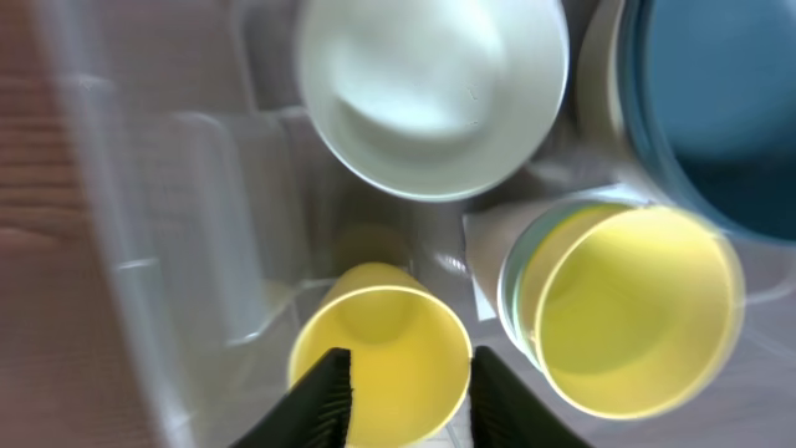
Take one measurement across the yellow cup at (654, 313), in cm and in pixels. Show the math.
Real size ~ 8.3 cm
Edge pixels: (515, 306), (741, 318)
Size in the image = sqrt((741 - 515)**2 + (318 - 306)**2) = 226 px
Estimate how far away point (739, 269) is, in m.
0.285
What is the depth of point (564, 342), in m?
0.190
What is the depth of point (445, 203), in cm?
25.6
